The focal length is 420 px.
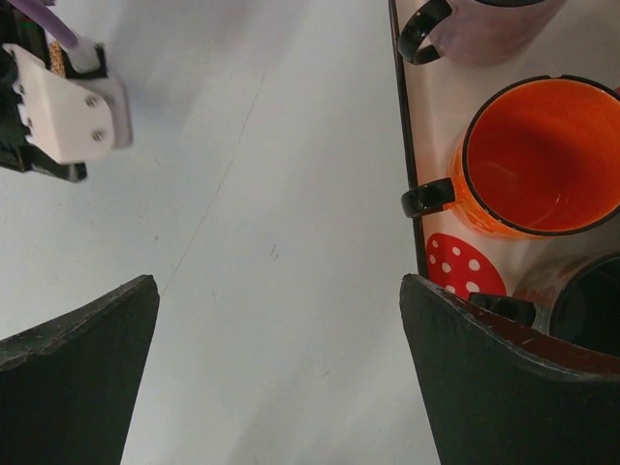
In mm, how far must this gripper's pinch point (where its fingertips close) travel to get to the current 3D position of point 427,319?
53

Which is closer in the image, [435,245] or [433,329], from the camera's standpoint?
[433,329]

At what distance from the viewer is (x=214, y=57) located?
0.361 meters

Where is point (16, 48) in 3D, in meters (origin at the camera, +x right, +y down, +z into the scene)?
(-0.168, -0.105, 0.225)

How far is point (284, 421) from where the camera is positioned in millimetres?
328

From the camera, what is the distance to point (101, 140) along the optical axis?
239 mm

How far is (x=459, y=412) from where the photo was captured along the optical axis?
0.103 meters

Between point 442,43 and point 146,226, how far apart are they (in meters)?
0.275

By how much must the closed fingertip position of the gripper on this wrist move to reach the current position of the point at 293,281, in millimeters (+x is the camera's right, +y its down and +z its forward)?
(-3, 22, 187)

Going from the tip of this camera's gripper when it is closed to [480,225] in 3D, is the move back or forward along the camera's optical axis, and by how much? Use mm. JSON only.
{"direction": "forward", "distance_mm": 115}

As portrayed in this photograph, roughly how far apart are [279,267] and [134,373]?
21.8 cm

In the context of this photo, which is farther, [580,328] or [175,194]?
[175,194]

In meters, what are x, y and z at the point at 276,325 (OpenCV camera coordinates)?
(-0.028, 0.075, 0.335)

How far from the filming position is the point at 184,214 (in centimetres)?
35.4

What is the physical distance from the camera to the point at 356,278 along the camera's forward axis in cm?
32.8

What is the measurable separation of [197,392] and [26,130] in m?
0.235

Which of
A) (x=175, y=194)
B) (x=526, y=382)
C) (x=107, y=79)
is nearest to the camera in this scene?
(x=526, y=382)

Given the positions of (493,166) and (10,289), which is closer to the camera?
(493,166)

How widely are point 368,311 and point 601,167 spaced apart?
17.5cm

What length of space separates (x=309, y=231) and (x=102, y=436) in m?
0.248

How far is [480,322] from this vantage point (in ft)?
0.324

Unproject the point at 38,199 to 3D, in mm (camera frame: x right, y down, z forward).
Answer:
(-260, -32, 379)

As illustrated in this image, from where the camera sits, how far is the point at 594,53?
313mm

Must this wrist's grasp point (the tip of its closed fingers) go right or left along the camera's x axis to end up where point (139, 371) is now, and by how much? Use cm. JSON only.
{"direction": "left", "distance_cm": 4.3}

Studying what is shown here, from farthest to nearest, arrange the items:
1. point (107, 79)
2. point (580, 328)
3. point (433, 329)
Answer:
point (580, 328)
point (107, 79)
point (433, 329)

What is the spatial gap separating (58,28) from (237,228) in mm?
186

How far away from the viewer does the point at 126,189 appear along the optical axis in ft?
1.196
